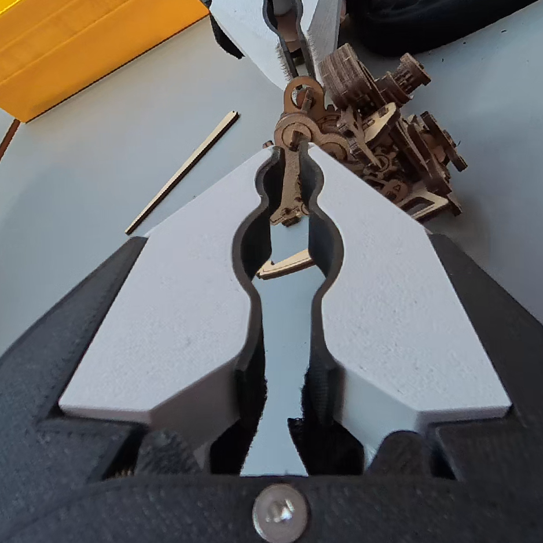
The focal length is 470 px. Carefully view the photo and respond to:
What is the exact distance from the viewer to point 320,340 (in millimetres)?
77

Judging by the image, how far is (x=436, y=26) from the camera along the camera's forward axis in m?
0.225

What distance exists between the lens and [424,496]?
56mm

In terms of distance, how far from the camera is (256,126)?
28.2 centimetres

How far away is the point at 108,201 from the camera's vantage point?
0.329m

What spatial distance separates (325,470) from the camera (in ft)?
0.518

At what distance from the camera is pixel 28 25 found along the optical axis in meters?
0.419

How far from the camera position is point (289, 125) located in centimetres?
14.8

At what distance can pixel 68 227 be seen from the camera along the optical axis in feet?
1.109
